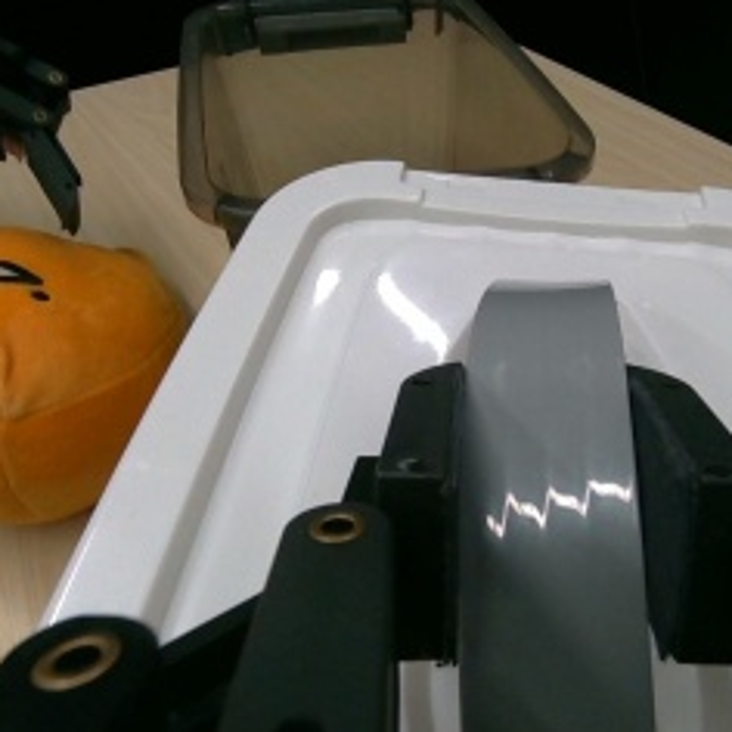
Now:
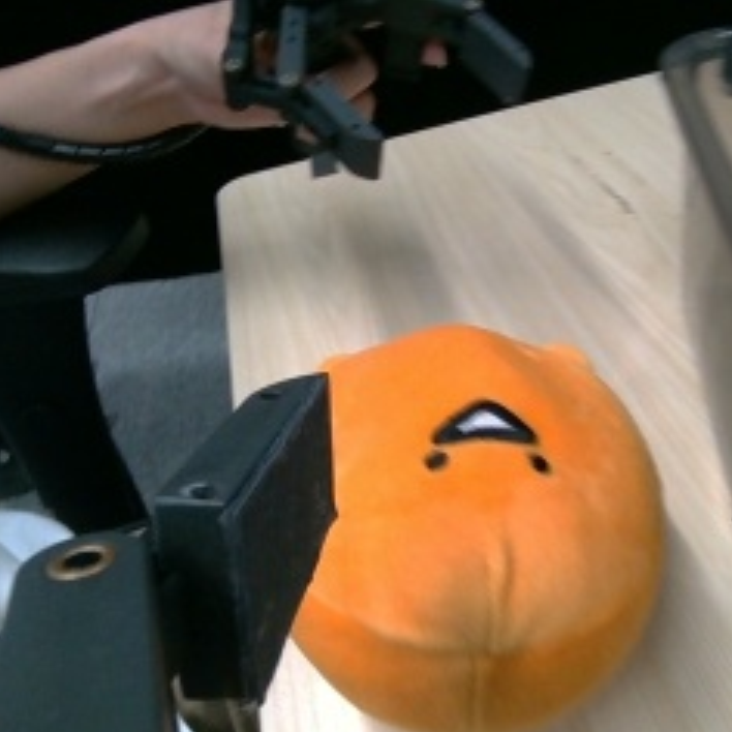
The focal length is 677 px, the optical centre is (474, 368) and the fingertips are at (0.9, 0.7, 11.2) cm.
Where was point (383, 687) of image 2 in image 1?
out of view
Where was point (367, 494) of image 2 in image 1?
out of view
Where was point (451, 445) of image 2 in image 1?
out of view
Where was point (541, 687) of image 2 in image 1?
[54, 440]
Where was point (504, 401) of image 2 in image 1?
[15, 260]
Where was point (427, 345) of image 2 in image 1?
out of view
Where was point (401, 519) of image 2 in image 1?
out of view
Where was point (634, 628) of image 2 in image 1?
[136, 403]
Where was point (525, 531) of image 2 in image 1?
[22, 336]
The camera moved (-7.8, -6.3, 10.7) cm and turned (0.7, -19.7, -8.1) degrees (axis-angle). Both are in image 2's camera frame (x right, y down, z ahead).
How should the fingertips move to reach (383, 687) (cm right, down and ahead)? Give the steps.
In image 1: out of view, so can't triangulate
Depth ≈ 16.4 cm
Right of the camera = (x − centre x) × depth ÷ focal length = (383 − 474) × 16.4 ÷ 677 = -2.2 cm
Down from the camera = (y − centre y) × depth ÷ focal length = (687 − 368) × 16.4 ÷ 677 = 7.7 cm
From the fingertips = (right, down, depth) − fingertips = (-2.2, 7.7, 16.4) − (0.9, 0.7, 11.2) = (-3.1, 7.0, 5.2) cm
Between the fingers? no
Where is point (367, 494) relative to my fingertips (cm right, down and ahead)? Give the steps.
In image 1: out of view, so can't triangulate
Depth ≈ 17.0 cm
Right of the camera = (x − centre x) × depth ÷ focal length = (367 − 474) × 17.0 ÷ 677 = -2.7 cm
Down from the camera = (y − centre y) × depth ÷ focal length = (494 − 368) × 17.0 ÷ 677 = 3.2 cm
From the fingertips = (right, down, depth) − fingertips = (-2.7, 3.2, 17.0) − (0.9, 0.7, 11.2) = (-3.6, 2.5, 5.8) cm
Between the fingers? no
